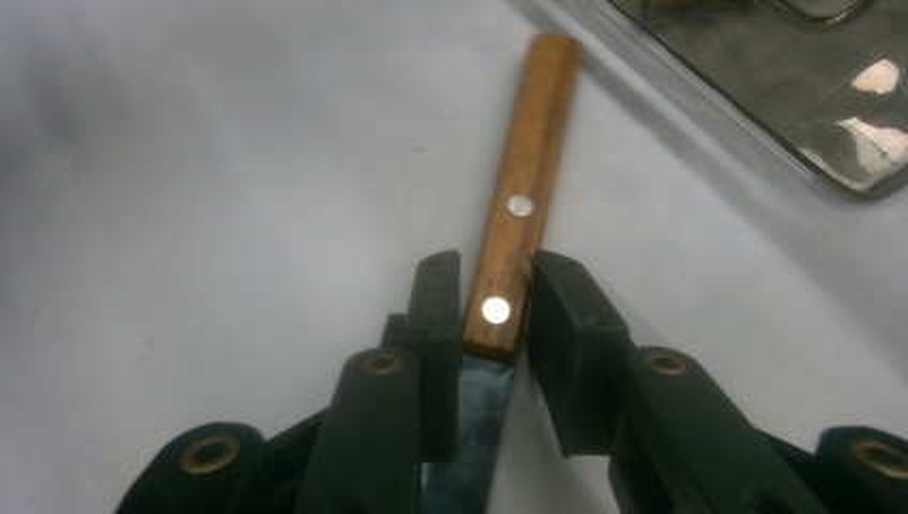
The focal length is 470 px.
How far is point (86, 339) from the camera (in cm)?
11.2
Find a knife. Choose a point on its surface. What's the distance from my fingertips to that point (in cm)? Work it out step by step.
Where the fingertips would meet: pixel (490, 284), depth: about 11.2 cm
Knife: pixel (459, 478), depth: about 7.9 cm
Ahead = object depth - fingertip depth = 7.9 - 11.2 = -3.3 cm
Right of the fingertips: about -0.8 cm
Down from the fingertips: about 3.1 cm
Straight-line distance = sqrt(ahead^2 + right^2 + down^2) = sqrt((-3.3)^2 + (-0.8)^2 + 3.1^2) = 4.6 cm
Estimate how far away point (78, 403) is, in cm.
10.6
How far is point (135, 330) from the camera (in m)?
0.112
